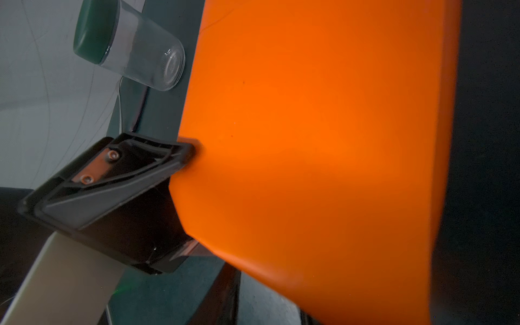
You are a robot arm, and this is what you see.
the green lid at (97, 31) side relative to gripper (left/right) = left
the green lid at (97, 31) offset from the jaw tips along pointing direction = 18.7cm
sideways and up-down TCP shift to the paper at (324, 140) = 2.1cm to the right and 6.5cm up
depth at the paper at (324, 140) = 6.3cm
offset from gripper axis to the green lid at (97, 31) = 19.5cm to the left and 11.7cm up
